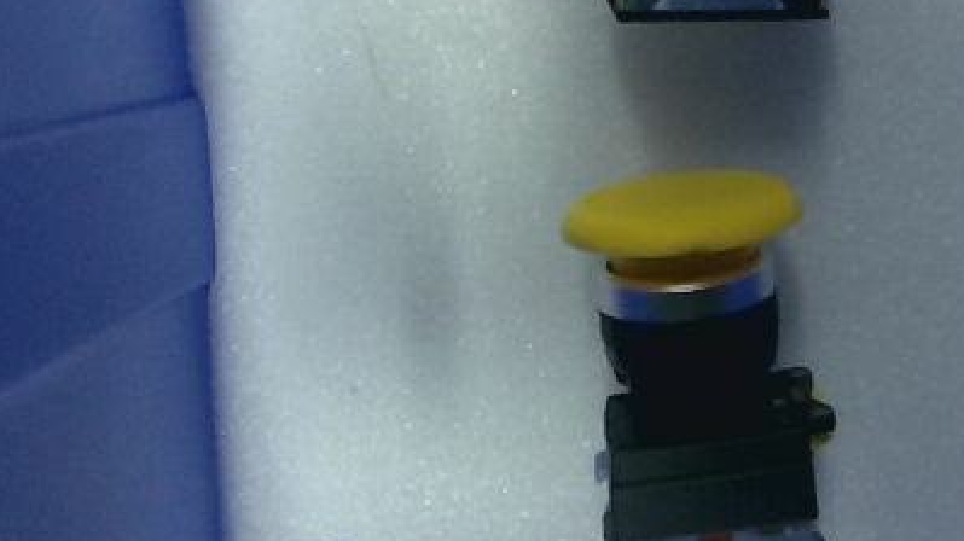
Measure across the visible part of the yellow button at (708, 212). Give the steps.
Actual span: about 4.2 cm
Opposite edges: (563, 225), (801, 205)
Span in the image = sqrt((801 - 563)^2 + (225 - 205)^2) = 239 px
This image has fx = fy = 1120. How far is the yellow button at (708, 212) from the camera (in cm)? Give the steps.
Depth = focal length * actual span / span in the image = 1120 * 4.2 / 239 = 19.7 cm
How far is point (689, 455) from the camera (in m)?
0.180
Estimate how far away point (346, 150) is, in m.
0.204
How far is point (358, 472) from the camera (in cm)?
21.1
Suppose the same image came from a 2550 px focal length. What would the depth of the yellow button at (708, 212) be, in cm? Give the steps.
Depth = focal length * actual span / span in the image = 2550 * 4.2 / 239 = 44.8 cm
